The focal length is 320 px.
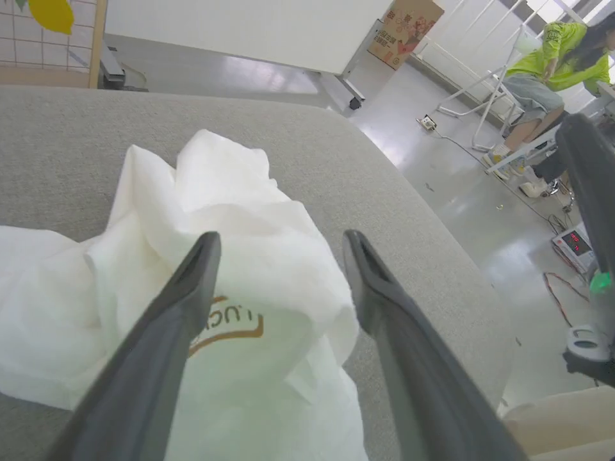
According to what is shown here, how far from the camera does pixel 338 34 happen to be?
1.243 metres

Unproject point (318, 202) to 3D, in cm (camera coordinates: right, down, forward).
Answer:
(1.1, -3.1, 34.4)

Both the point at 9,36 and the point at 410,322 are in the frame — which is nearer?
the point at 410,322

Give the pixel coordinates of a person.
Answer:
(565, 57)

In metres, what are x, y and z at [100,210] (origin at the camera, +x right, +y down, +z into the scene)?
(-0.135, -0.013, 0.189)

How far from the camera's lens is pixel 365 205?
41.0 centimetres

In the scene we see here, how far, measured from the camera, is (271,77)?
132.7cm

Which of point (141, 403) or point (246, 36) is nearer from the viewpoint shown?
point (141, 403)

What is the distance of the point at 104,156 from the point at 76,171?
0.085 ft

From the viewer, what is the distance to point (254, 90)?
1176mm

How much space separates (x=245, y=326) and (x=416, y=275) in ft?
0.973

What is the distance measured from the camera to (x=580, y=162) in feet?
0.611

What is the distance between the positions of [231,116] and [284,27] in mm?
940

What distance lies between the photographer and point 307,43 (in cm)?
120.0

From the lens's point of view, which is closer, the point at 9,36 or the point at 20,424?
the point at 20,424

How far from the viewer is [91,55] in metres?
0.646

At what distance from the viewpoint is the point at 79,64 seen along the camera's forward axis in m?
0.647

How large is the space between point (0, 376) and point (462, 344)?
398 mm
